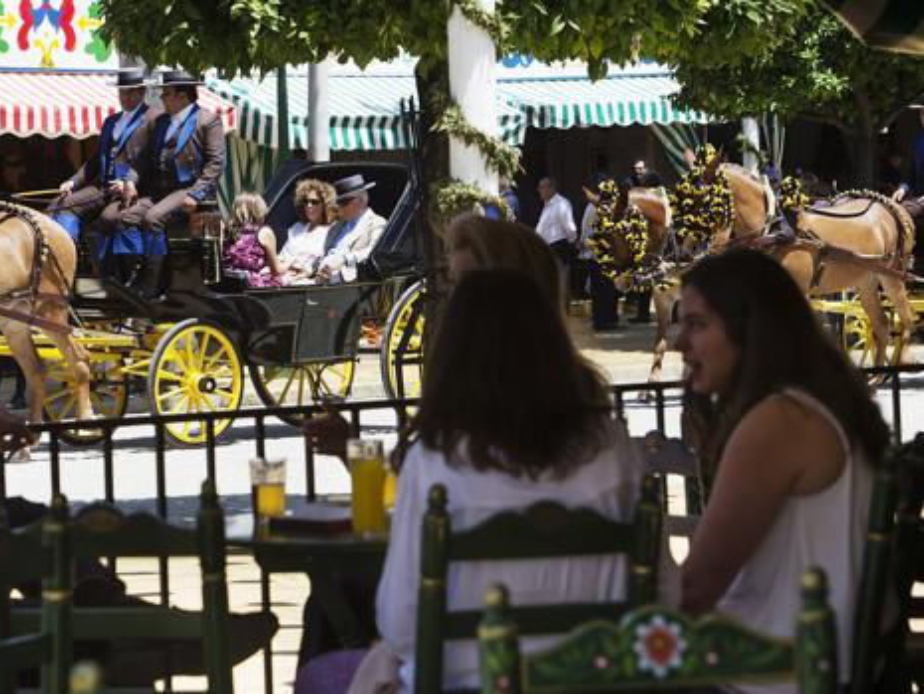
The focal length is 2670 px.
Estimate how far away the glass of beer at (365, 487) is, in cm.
624.2
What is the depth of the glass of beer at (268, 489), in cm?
643.8
